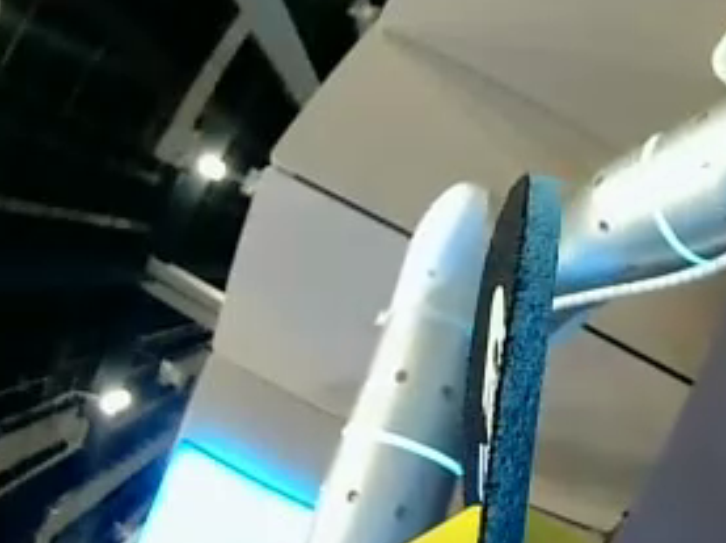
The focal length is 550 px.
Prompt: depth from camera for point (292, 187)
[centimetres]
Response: Point (292, 187) sits about 171.9 centimetres away.

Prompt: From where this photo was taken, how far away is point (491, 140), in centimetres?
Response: 181.5 centimetres from the camera.

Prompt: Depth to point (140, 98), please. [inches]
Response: It's 198.7 inches away.

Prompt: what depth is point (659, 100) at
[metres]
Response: 1.763 metres.

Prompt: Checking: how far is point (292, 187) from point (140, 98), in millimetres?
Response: Estimated: 4180 millimetres.

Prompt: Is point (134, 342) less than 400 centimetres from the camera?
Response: no

